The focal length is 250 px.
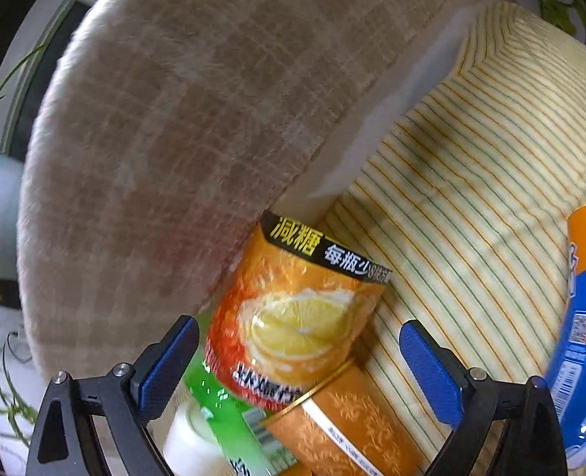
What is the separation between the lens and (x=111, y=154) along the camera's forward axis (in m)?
0.072

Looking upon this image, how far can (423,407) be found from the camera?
119 mm

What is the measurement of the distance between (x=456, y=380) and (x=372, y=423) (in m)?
0.061

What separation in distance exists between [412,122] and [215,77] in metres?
0.143

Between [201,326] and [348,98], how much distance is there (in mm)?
182

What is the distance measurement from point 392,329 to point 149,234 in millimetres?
152

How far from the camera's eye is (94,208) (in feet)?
0.263

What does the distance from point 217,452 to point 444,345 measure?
0.649 feet

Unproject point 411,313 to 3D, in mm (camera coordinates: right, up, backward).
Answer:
(75, -48, -142)

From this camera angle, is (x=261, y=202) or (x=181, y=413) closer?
(x=261, y=202)

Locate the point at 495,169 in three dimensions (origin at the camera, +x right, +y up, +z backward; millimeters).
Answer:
(132, 46, -121)

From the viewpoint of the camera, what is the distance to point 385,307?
153mm

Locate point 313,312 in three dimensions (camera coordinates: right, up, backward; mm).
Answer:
(9, -32, -105)

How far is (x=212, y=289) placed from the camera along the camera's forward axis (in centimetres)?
16.1

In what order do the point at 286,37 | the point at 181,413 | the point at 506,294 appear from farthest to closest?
the point at 181,413, the point at 506,294, the point at 286,37

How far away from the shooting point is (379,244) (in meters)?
0.164

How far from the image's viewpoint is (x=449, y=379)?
60 mm

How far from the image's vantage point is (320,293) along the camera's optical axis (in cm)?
10.5

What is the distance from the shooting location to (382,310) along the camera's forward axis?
154mm

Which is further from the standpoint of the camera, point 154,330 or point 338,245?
point 154,330

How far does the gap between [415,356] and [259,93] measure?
126mm

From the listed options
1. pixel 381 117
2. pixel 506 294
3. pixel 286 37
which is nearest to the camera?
pixel 286 37

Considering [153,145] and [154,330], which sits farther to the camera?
[154,330]
